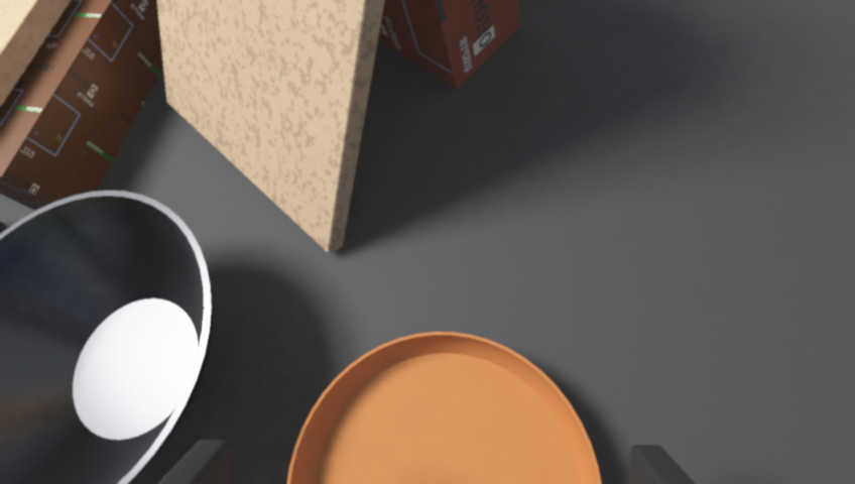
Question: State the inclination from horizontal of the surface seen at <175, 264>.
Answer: 52 deg

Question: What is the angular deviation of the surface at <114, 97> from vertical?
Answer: 0 deg

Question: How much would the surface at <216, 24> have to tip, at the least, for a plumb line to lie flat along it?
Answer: 36 deg

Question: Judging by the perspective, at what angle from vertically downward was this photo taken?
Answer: 26 deg

